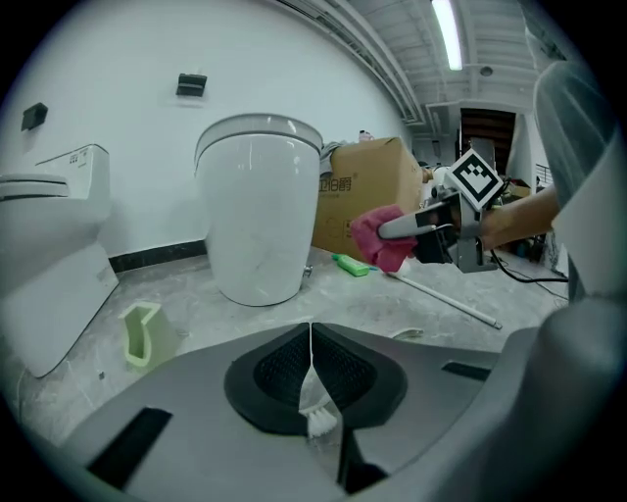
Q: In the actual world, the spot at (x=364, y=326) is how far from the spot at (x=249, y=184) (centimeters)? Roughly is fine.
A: around 42 cm
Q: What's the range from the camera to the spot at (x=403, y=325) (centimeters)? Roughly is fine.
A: around 34 cm
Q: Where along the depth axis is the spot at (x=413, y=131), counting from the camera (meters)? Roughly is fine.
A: around 2.97 m
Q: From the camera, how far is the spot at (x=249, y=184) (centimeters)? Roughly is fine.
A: around 25 cm
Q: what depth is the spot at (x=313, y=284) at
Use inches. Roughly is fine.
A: around 22 in
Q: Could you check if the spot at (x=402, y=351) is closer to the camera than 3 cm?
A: no
